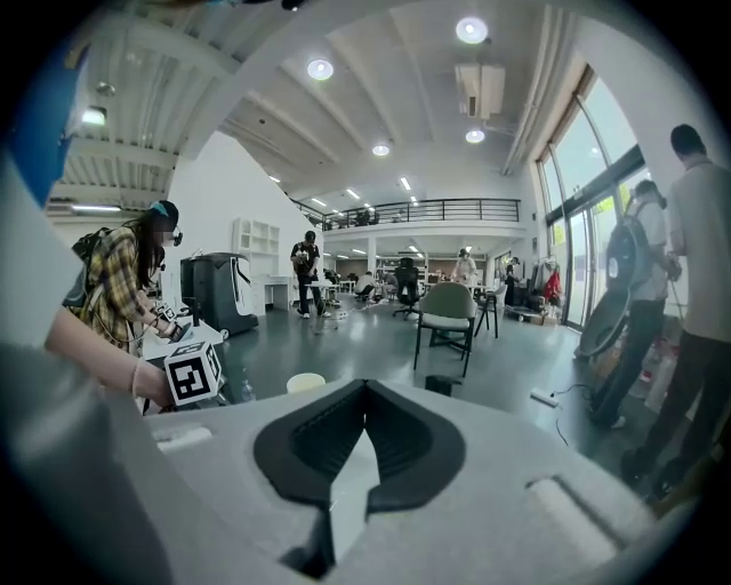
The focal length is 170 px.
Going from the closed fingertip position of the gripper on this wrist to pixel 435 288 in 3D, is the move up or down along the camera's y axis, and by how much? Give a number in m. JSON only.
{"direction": "up", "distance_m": 0.103}

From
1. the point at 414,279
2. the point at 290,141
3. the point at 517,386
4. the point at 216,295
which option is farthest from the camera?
the point at 290,141

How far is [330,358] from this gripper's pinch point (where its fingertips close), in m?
1.67

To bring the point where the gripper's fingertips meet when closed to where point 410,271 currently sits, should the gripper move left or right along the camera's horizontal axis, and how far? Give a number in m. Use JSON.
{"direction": "right", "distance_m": 0.781}

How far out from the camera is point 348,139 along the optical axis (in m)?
5.09

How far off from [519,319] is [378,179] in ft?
21.08

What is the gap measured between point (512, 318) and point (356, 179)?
23.113 feet

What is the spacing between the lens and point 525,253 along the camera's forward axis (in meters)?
4.04

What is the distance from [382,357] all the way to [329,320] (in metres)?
1.53

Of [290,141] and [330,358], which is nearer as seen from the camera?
[330,358]

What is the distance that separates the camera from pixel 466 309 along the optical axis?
1185mm

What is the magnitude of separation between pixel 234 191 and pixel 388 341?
3761mm

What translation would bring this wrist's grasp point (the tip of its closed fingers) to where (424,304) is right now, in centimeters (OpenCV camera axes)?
(46.1, 2.3, 125.2)

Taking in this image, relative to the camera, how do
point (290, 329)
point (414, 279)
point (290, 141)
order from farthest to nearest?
point (290, 141) > point (414, 279) > point (290, 329)

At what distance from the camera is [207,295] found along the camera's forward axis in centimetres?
158.6

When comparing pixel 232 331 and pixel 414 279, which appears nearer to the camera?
pixel 232 331

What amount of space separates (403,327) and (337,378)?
5.522ft

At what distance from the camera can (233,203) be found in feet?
8.23

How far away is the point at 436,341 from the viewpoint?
6.593ft

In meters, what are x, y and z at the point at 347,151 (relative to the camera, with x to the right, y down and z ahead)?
(-0.815, -5.727, 5.679)

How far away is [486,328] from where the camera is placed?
8.703ft

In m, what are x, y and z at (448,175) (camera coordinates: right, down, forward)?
(2.746, -4.118, 4.919)

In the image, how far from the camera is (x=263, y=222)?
3136mm

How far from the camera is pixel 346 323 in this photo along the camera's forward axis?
285.1cm

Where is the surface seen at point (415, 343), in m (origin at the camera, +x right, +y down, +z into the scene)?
(0.584, 0.601, 2.069)

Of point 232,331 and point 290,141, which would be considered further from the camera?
point 290,141

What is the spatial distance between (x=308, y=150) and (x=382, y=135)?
2.77 meters
